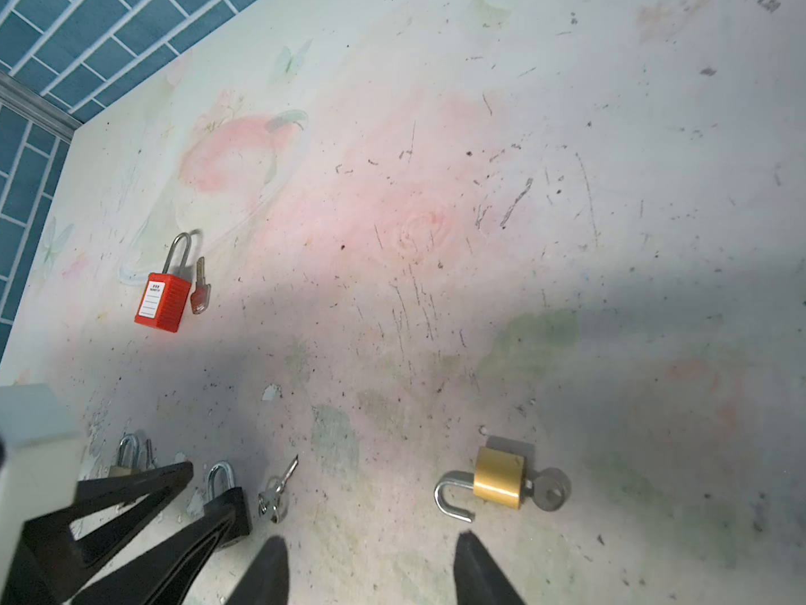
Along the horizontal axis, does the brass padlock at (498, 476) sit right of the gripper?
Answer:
yes
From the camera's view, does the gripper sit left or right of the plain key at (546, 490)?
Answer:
left
